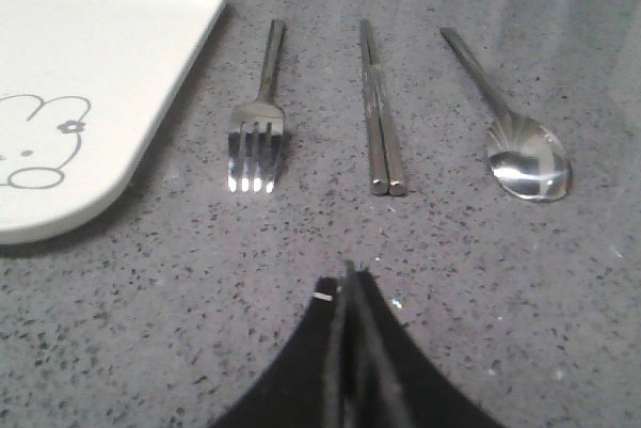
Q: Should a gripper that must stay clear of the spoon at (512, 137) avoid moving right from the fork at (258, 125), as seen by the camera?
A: yes
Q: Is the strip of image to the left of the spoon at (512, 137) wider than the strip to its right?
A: yes
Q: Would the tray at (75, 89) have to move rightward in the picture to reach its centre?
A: yes
